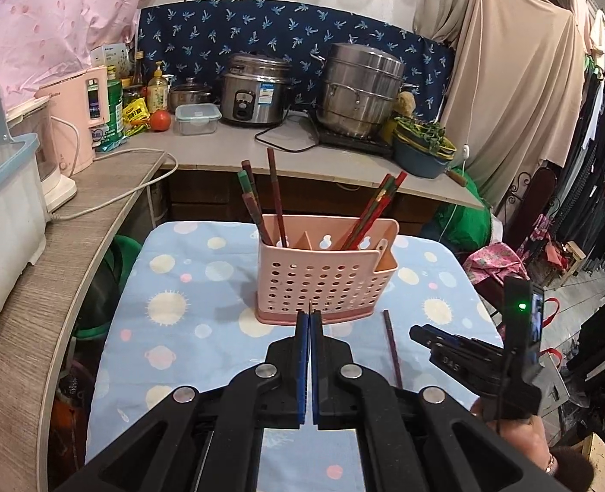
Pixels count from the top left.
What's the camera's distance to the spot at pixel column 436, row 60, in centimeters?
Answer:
around 89.2 cm
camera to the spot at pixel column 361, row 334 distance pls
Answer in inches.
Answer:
around 14.7 in
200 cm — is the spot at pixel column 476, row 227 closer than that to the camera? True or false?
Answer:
true
